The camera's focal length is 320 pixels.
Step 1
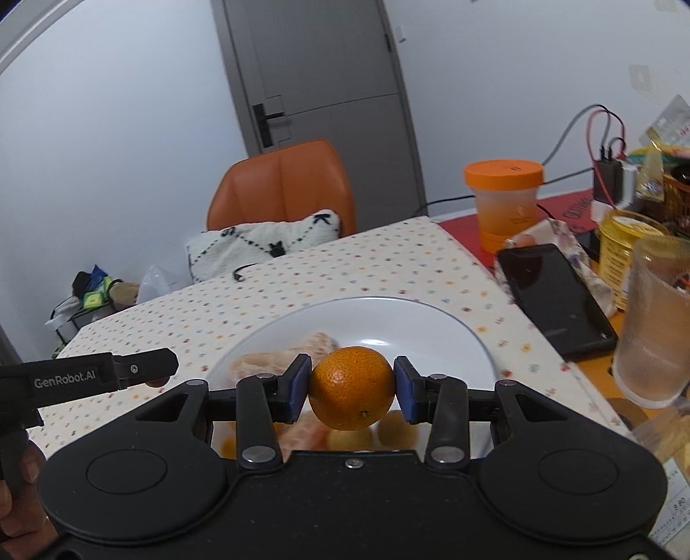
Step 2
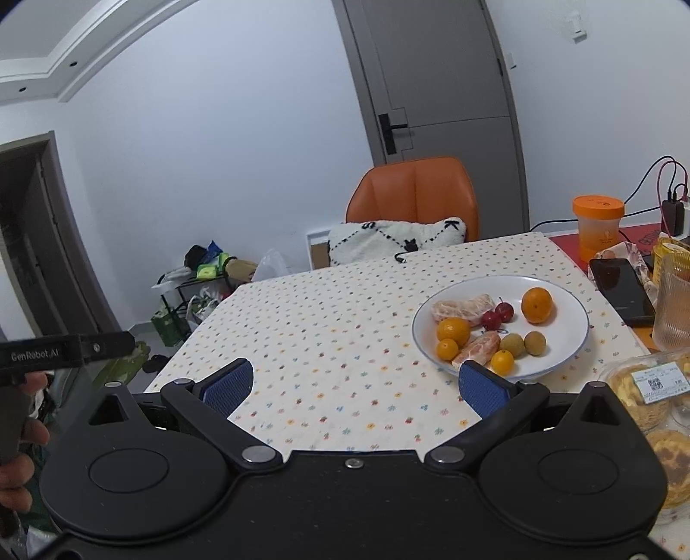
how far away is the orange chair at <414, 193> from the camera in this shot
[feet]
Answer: 3.6
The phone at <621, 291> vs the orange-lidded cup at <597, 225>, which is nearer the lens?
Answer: phone
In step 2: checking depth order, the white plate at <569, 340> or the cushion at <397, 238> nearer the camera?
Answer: white plate
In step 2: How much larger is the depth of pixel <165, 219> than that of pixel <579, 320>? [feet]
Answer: 5.7
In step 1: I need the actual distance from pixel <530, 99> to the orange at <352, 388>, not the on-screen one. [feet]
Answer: 3.2
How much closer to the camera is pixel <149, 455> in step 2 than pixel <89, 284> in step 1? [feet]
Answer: 4.6
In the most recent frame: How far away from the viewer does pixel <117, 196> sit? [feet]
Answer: 6.4
